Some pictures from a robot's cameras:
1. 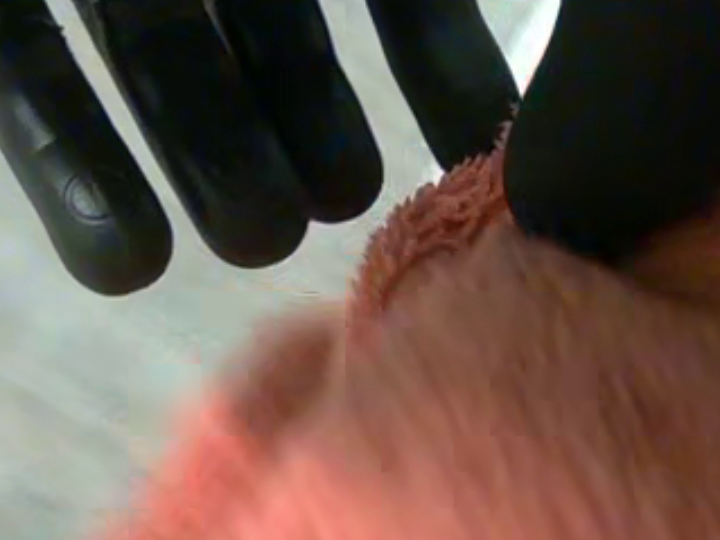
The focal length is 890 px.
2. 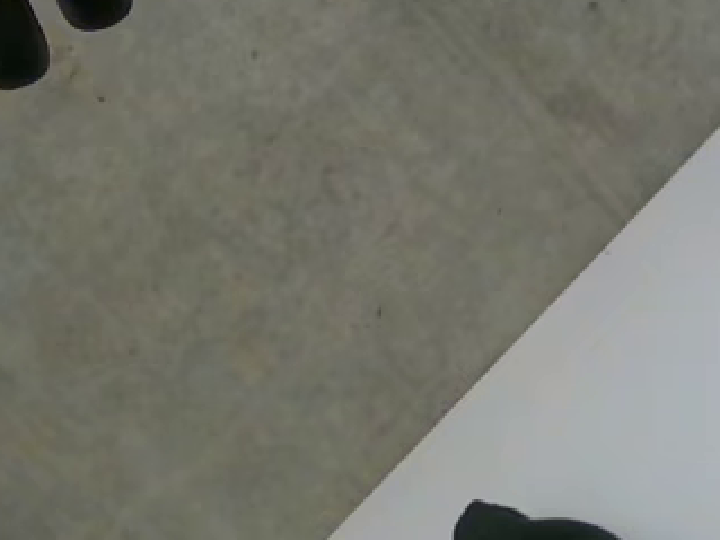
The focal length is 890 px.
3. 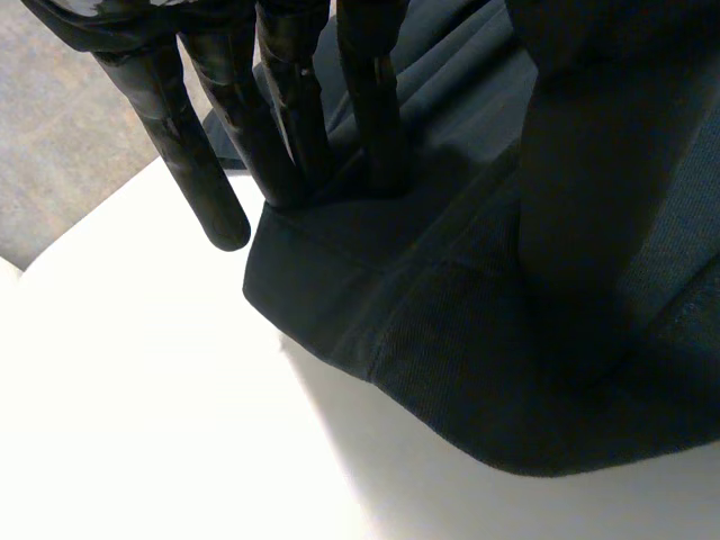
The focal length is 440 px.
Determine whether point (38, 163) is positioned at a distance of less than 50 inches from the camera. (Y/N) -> Y.
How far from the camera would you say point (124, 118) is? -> 25.2 inches.
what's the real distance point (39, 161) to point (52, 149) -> 1.0 inches.
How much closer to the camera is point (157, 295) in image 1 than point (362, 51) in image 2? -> 9.5 inches.
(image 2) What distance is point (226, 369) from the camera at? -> 27.9 inches.
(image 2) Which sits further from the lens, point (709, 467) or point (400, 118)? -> Point (400, 118).
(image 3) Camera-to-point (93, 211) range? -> 24.4 inches.
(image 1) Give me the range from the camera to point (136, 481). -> 18.8 inches.
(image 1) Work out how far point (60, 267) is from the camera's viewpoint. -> 17.9 inches.
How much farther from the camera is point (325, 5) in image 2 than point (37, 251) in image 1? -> 9.9 inches.
